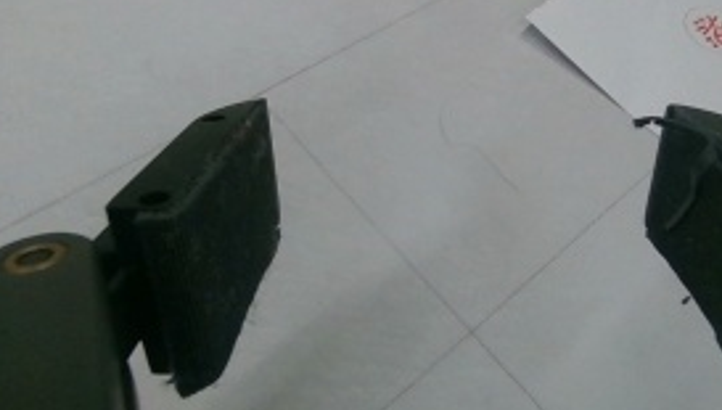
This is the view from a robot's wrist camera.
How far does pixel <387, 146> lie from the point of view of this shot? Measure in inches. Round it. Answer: Approximately 6 in.
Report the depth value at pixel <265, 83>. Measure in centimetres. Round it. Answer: That's 17 cm.
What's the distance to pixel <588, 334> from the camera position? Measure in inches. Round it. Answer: Pixel <588, 334> sits about 5 in away.
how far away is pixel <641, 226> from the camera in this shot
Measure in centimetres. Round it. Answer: That's 15 cm.
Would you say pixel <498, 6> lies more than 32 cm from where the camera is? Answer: no
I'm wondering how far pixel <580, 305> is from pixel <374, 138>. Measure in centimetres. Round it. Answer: The distance is about 7 cm.
